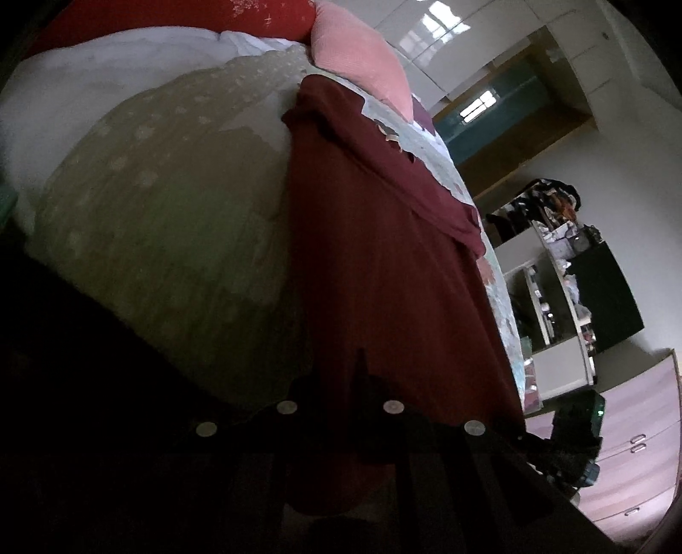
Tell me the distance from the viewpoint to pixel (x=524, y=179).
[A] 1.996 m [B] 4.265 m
[A]

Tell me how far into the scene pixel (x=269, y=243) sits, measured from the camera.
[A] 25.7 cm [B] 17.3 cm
[B]

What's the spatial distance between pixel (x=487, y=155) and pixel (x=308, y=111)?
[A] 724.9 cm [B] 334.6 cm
[B]

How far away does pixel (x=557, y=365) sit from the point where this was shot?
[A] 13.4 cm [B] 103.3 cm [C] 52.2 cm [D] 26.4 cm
[B]

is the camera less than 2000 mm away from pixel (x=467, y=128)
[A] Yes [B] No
[B]

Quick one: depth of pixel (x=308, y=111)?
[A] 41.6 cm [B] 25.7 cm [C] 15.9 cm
[B]

